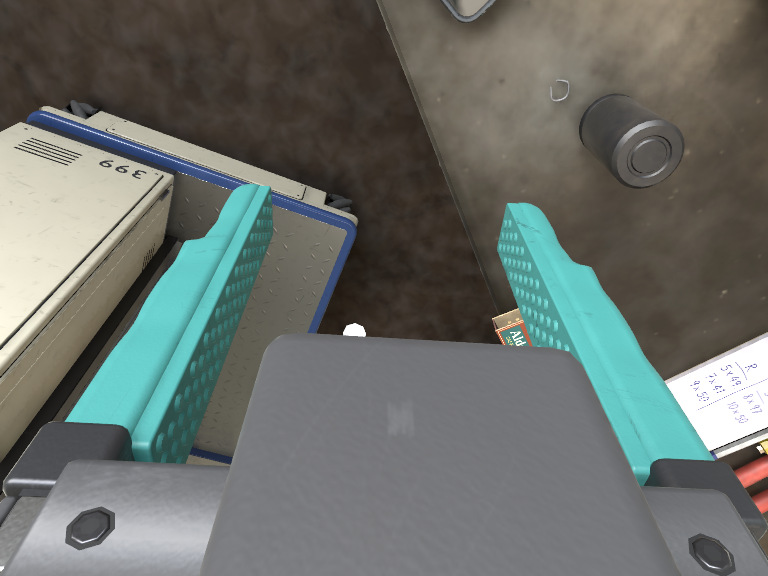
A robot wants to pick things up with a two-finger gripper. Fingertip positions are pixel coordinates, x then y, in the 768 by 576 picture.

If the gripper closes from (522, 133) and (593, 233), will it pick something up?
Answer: No

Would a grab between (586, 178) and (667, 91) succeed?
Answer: Yes

